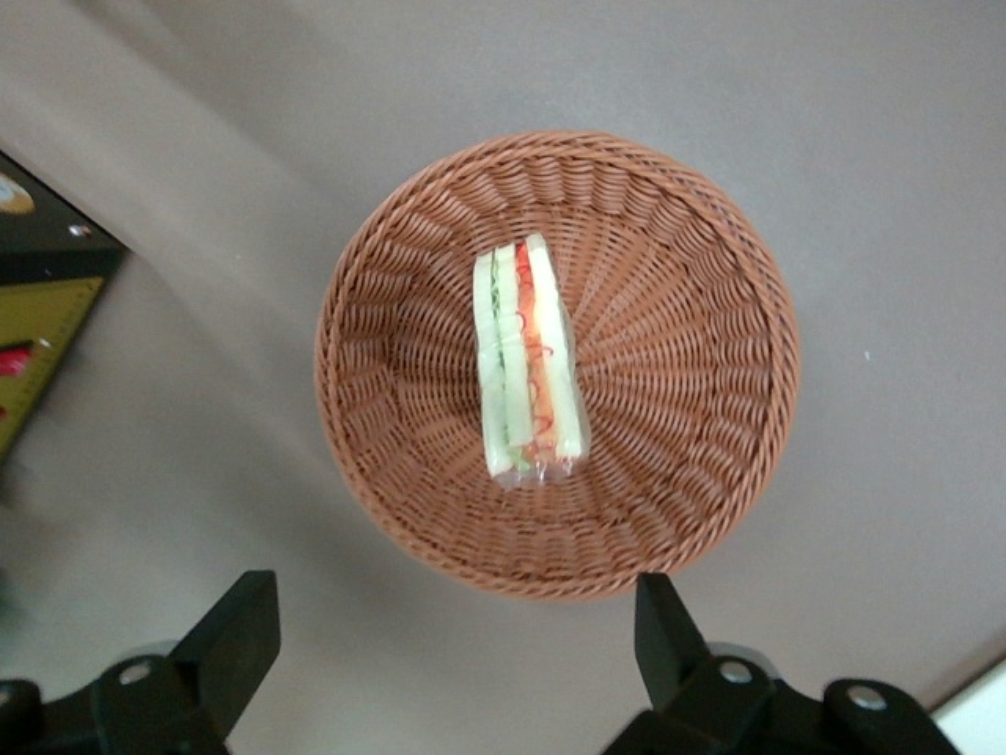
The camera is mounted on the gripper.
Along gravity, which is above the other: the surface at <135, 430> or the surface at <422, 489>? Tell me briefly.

It's the surface at <422, 489>.

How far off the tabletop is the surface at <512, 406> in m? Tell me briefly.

It's 0.111 meters up.

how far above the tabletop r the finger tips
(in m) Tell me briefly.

The tips are 0.271 meters up.

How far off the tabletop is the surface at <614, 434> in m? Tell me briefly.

It's 0.015 meters up.

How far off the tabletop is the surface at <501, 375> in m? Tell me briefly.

It's 0.093 meters up.

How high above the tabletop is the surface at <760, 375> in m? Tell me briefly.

Its height is 0.042 meters.

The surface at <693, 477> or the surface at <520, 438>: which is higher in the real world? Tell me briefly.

It's the surface at <520, 438>.

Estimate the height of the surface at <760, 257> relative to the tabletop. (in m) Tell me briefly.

It's 0.053 meters up.

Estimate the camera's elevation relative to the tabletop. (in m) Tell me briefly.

The camera is at 0.415 meters.

